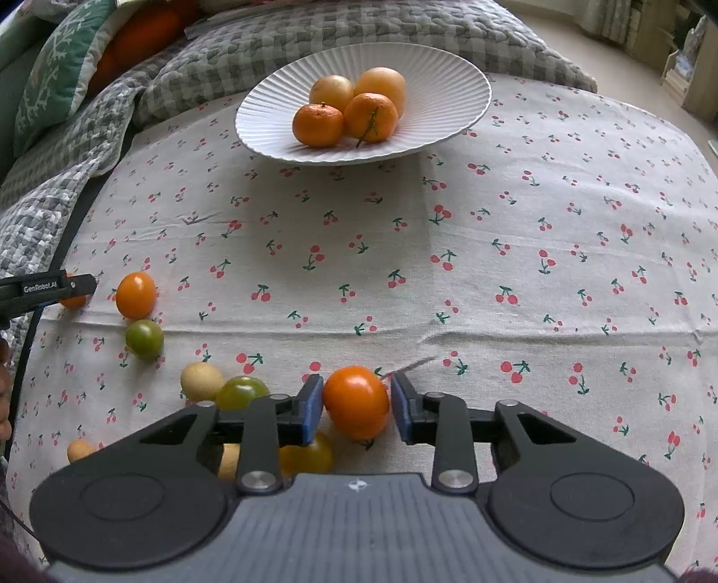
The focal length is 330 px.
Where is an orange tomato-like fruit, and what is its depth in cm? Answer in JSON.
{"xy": [355, 397], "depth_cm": 12.8}
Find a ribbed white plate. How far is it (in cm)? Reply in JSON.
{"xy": [447, 92], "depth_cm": 23.7}
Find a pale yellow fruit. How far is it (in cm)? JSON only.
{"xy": [380, 80], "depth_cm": 21.6}
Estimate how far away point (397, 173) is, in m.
0.235
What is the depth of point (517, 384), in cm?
16.2
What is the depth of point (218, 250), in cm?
23.2
